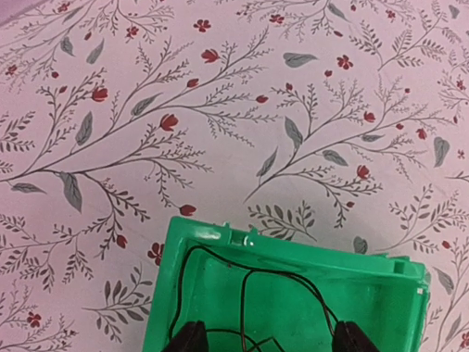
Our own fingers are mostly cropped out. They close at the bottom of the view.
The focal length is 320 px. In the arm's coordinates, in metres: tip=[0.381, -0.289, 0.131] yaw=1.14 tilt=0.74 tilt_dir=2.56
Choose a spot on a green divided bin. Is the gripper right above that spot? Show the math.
Green divided bin: at (267, 295)
Where the gripper would land: (248, 297)
Error right in the image ~ 0.014 m
Error up in the image ~ 0.001 m
Image right, in the arm's axes = (cos(yaw), sin(yaw)) = (cos(1.14), sin(1.14)) = (0.418, 0.909)
Image up, in the arm's axes = (-sin(yaw), cos(yaw)) = (-0.909, 0.418)
Move = error right * image right + error up * image up = 0.014 * (0.418, 0.909) + 0.001 * (-0.909, 0.418) = (0.005, 0.013) m
New position = tip + move = (0.381, -0.289) + (0.005, 0.013) = (0.386, -0.276) m
Length of the move = sqrt(0.005**2 + 0.013**2) = 0.014 m
Lined up (within 0.02 m)? 0.014 < 0.02, so yes
